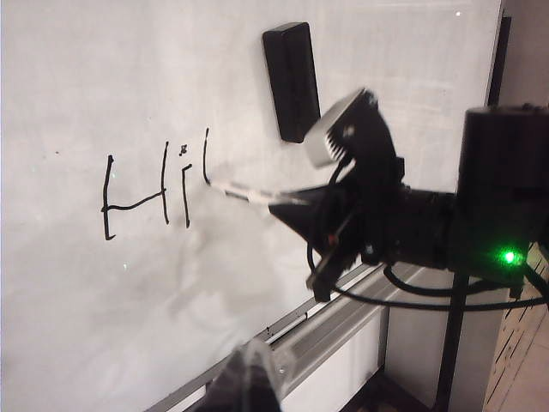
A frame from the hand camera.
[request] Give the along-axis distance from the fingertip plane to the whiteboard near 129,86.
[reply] 0.260 metres
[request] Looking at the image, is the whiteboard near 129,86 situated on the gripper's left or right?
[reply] Left
